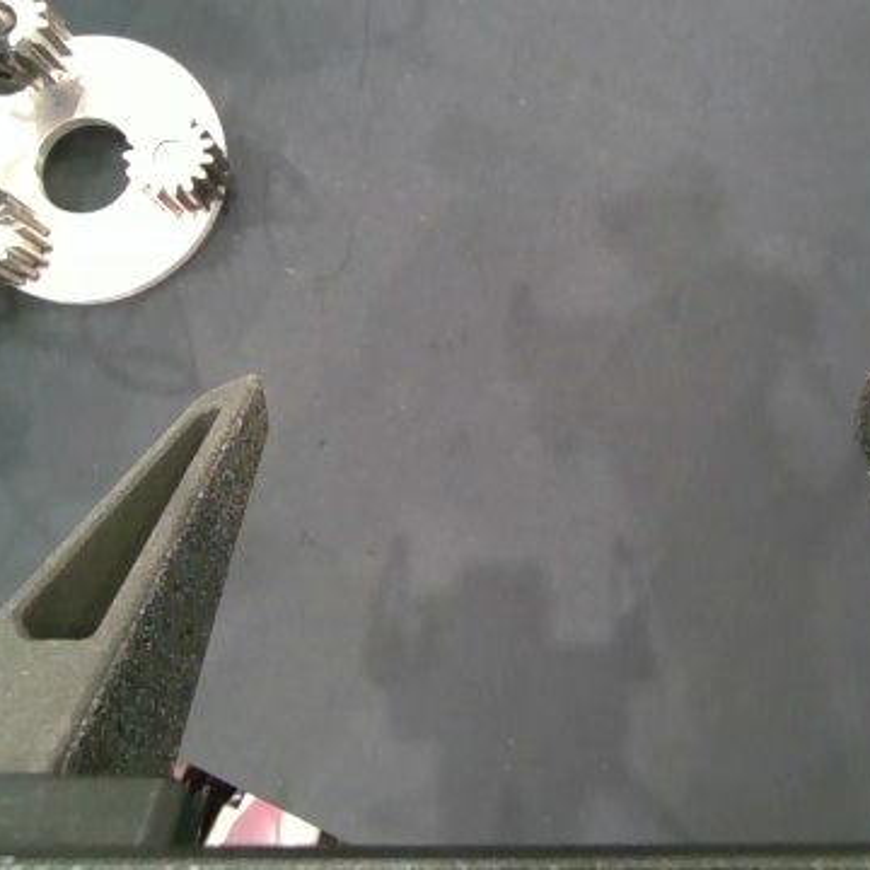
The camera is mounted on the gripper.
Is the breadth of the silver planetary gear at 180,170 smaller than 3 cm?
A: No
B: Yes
A: No
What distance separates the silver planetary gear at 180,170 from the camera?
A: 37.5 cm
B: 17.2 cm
A: 37.5 cm
